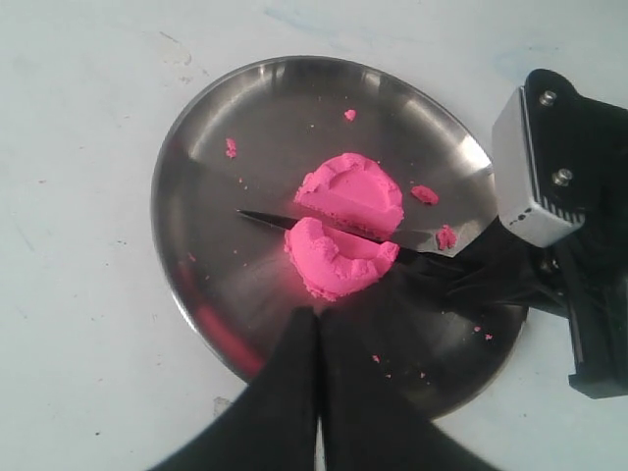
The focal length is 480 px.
> From this vantage point, how far off is the surface at 297,289?
[A] 83.6 cm [B] 49.8 cm [C] 29.7 cm
C
> So how far away from us is the black knife near 293,222 in this picture?
[A] 31.3 cm [B] 50.2 cm [C] 80.3 cm [D] 128.7 cm
A
> Calculate the distance from the black knife near 293,222 to the surface at 587,216.
[A] 50.2 cm [B] 29.6 cm [C] 17.5 cm [D] 84.9 cm
C
> Of the two, the surface at 587,216 and the surface at 389,29, which is closest to the camera?
[A] the surface at 389,29 [B] the surface at 587,216
B
> For this image, determine the depth of the surface at 39,141.
[A] 4.0 cm [B] 15.3 cm [C] 29.7 cm [D] 7.8 cm
C
> Give me the range from the camera to the surface at 488,248.
[A] 86.1 cm [B] 25.5 cm [C] 46.9 cm
B
